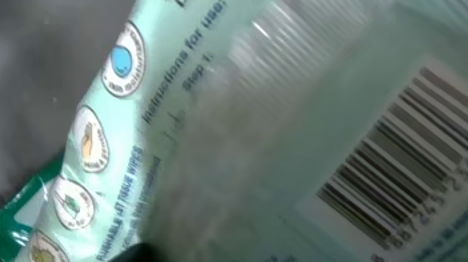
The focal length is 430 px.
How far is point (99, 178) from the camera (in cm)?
9.7
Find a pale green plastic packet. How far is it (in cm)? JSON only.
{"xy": [396, 134], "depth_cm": 7.0}
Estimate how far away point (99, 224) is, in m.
0.100
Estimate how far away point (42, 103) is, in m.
0.120
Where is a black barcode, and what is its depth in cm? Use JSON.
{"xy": [430, 146], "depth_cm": 6.9}
